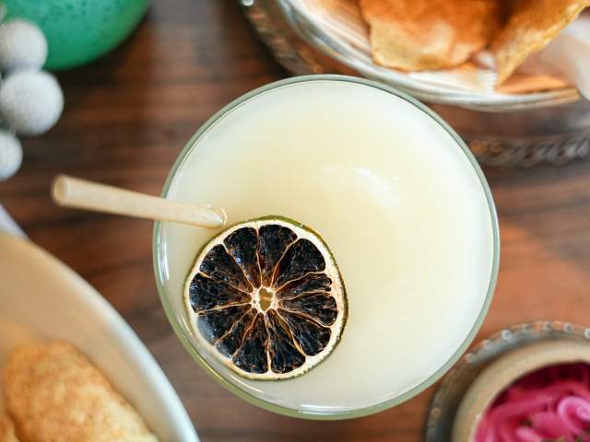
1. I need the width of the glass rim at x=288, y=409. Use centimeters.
That'd be about 9.2 cm.
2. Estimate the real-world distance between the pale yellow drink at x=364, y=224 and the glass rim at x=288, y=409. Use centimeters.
Approximately 5.3 cm.
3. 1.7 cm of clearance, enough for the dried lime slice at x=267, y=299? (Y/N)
N
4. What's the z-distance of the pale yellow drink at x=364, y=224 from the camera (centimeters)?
Looks like 28.6 cm.
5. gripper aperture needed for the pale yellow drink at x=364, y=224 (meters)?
Maybe 0.089 m.
